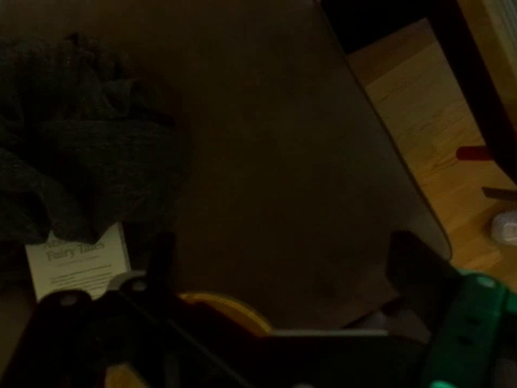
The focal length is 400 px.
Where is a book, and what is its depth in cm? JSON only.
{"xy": [82, 265], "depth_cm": 55.7}
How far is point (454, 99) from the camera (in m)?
1.21
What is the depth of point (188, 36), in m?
0.64
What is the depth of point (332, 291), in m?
0.66
